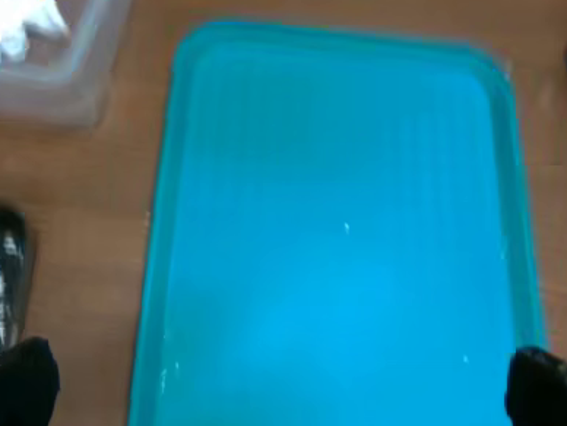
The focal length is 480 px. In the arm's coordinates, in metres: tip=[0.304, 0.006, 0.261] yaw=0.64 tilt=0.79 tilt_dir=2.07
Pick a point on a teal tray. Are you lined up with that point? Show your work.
Teal tray: pixel (342, 311)
Spot straight below the gripper: (231, 359)
Gap right in the picture ≈ 0.082 m
Gap up in the picture ≈ 0.035 m
Picture right, in the arm's axes = (cos(yaw), sin(yaw)) = (cos(0.64), sin(0.64)) = (0.802, 0.597)
Picture up, in the arm's axes = (-sin(yaw), cos(yaw)) = (-0.597, 0.802)
Move = gap right × picture right + gap up × picture up = 0.082 × (0.802, 0.597) + 0.035 × (-0.597, 0.802) = (0.045, 0.077) m
Goal = tip + move = (0.304, 0.006) + (0.045, 0.077) = (0.349, 0.083) m
Length of the move = √(0.045² + 0.077²) = 0.089 m
Lined up (within 0.02 m)? 0.089 ≥ 0.02, so no
